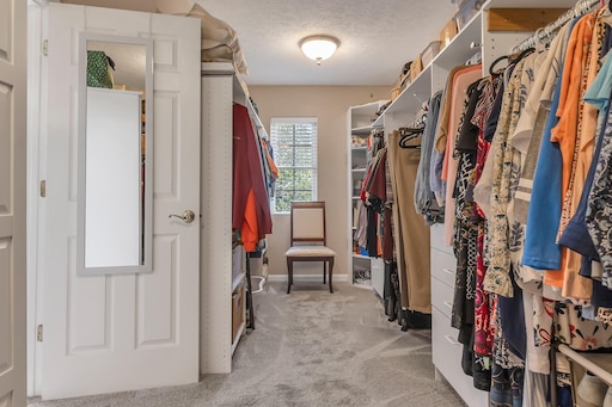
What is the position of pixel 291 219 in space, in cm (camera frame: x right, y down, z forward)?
(-19, 19, 443)

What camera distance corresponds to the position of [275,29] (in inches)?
118

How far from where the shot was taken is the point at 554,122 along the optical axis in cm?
87

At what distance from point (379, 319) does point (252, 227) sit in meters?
1.47

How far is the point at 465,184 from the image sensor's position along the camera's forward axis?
1292 mm

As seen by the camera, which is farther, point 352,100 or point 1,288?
point 352,100

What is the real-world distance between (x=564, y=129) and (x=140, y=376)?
6.78 feet

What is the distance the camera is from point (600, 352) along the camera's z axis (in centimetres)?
102

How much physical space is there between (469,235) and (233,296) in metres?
1.48

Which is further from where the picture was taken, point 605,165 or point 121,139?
point 121,139

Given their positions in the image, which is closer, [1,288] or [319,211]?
[1,288]

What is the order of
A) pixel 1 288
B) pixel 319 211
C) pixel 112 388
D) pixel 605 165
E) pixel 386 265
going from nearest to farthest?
pixel 605 165
pixel 1 288
pixel 112 388
pixel 386 265
pixel 319 211

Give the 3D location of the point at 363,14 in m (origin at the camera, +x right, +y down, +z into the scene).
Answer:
(0.46, -1.50, 2.79)

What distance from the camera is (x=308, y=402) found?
174cm

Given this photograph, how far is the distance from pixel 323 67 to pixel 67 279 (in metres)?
3.19

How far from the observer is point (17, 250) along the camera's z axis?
934mm

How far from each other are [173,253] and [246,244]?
467mm

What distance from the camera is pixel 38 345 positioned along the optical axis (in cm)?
178

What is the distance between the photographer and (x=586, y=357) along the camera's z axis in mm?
984

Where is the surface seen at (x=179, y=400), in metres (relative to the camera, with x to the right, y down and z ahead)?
(-0.62, 0.96, 1.75)

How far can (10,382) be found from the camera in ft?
2.98

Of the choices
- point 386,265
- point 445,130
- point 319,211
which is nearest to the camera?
point 445,130

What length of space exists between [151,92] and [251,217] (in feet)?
2.96
